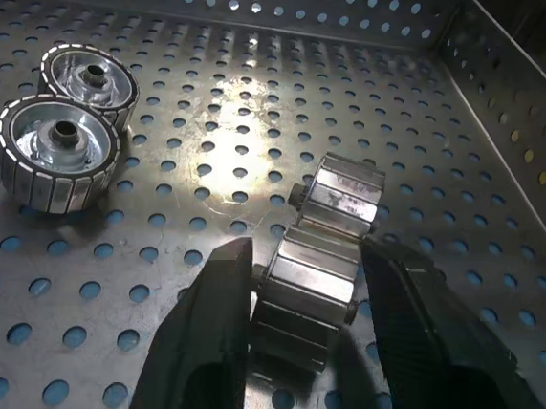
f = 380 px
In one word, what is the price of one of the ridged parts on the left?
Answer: Unknown; the photo can't show its price.
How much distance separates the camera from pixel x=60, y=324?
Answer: approx. 4.1 in
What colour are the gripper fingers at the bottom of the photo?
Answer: Black
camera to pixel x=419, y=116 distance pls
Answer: approx. 8.5 in
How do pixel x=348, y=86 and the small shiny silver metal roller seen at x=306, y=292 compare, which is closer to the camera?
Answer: the small shiny silver metal roller seen at x=306, y=292
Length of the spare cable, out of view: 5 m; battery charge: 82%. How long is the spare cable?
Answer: The spare cable is 5 m long.
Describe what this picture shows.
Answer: Several ridged, round metal parts rest on a surface full of small holes, with two dark gripper fingers reaching in around some of them.
